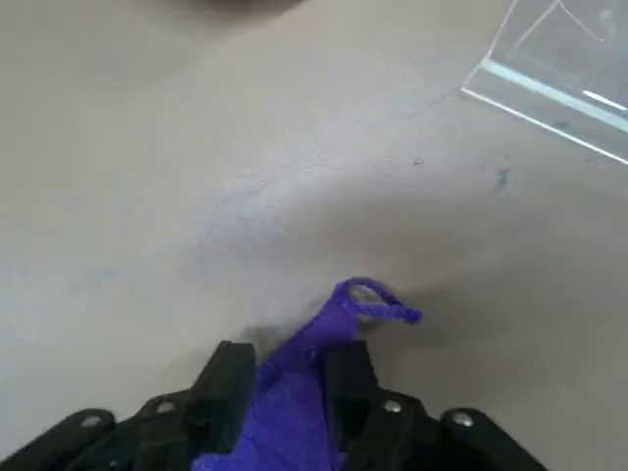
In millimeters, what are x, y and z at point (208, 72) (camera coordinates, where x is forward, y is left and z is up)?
(181, 52, 81)

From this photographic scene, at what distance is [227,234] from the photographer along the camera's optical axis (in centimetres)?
18.9

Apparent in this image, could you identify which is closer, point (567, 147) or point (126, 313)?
point (567, 147)

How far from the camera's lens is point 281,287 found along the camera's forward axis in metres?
0.188

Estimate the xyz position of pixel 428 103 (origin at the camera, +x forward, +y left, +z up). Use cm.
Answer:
(17.0, -5.0, 6.1)

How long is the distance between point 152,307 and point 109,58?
0.128 metres

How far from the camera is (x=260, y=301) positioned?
0.190m

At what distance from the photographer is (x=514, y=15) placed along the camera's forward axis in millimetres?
162

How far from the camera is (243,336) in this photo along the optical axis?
0.635ft

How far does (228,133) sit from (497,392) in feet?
0.587

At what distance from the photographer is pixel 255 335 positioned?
0.193 m

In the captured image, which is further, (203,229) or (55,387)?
(55,387)

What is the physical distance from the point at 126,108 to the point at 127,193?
0.043m

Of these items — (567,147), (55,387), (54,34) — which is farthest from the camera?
(55,387)

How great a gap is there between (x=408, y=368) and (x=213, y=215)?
12.2 centimetres

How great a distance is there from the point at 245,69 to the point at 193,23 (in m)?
0.034

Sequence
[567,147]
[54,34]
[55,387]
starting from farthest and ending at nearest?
[55,387], [54,34], [567,147]

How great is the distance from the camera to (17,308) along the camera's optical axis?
210 millimetres

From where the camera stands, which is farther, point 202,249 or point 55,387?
point 55,387

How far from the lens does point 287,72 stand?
0.177 meters

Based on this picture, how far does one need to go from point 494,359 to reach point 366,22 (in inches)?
6.56

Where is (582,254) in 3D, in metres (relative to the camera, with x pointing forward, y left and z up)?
(0.168, -0.119, -0.007)

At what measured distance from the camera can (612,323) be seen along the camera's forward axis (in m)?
0.170
